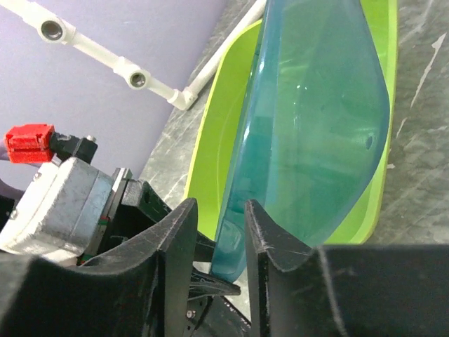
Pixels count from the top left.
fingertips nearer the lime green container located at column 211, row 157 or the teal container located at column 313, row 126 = teal container
